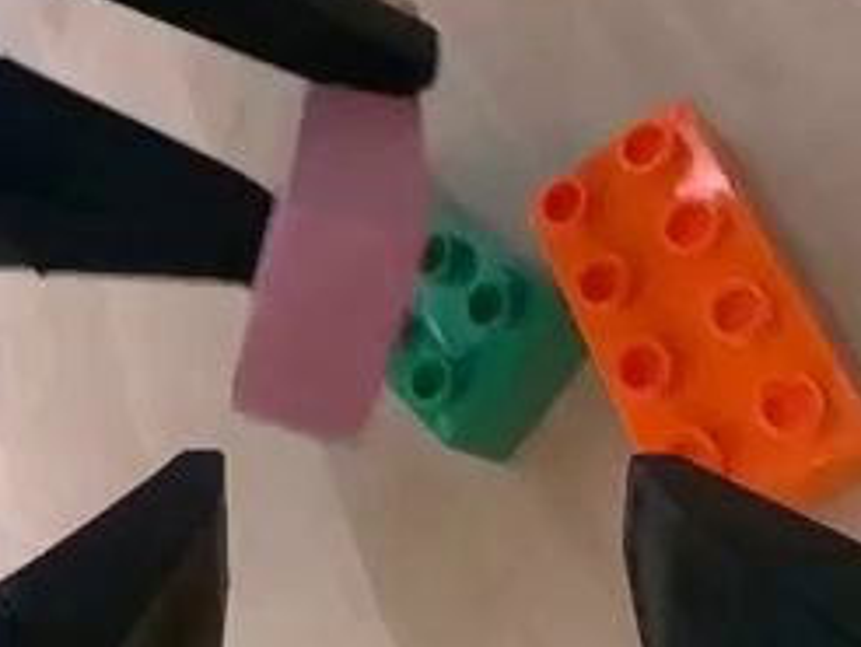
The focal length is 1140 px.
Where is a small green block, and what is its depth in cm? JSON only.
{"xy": [477, 347], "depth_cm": 19.3}
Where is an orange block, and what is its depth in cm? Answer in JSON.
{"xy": [719, 313], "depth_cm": 16.6}
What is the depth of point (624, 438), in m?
0.192
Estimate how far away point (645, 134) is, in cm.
18.3
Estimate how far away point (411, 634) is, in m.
0.208
